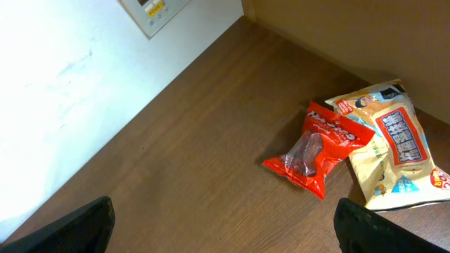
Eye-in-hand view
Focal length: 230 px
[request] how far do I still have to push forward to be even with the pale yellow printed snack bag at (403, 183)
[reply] 184 mm in the pointing direction.
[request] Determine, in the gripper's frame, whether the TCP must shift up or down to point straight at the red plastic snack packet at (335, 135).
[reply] The gripper should go down.
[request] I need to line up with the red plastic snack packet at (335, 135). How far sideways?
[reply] Roughly 175 mm to the right.
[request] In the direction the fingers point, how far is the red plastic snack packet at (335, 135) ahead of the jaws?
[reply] About 249 mm, forward only.
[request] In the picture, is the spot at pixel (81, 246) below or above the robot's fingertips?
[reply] The spot at pixel (81, 246) appears below the robot's fingertips in the picture.
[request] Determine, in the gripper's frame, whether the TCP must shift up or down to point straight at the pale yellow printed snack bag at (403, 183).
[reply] It's down in the gripper's frame.
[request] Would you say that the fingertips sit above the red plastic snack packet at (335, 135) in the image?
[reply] No.
